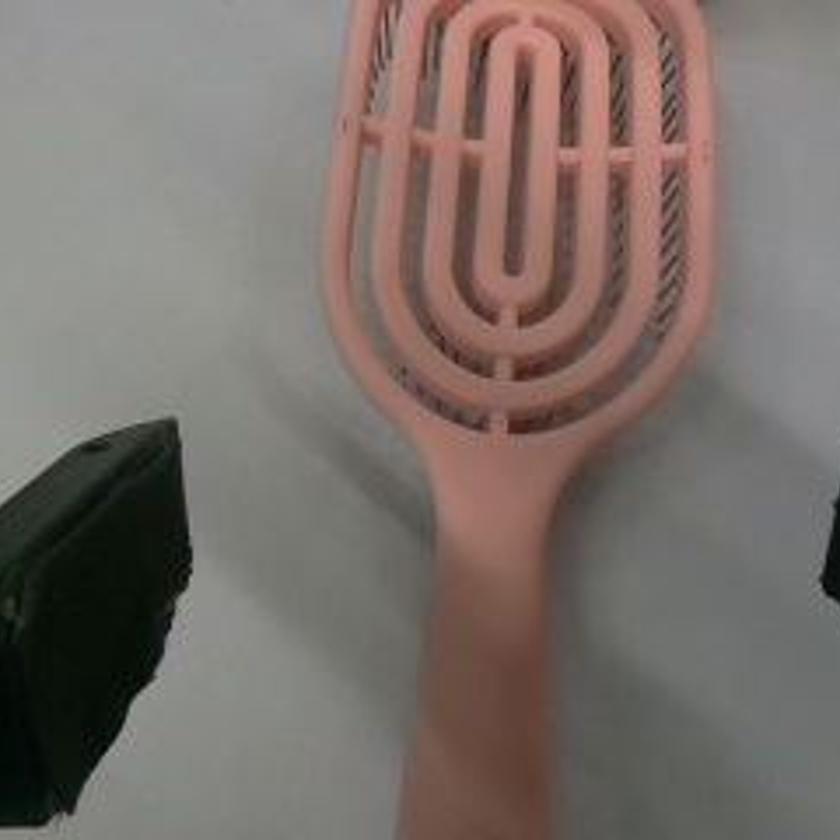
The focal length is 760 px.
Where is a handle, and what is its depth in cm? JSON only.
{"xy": [477, 768], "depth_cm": 12.3}
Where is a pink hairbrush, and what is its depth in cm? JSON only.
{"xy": [516, 281], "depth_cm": 14.1}
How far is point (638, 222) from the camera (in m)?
0.141
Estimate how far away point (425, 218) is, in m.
0.151
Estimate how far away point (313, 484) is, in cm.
16.2
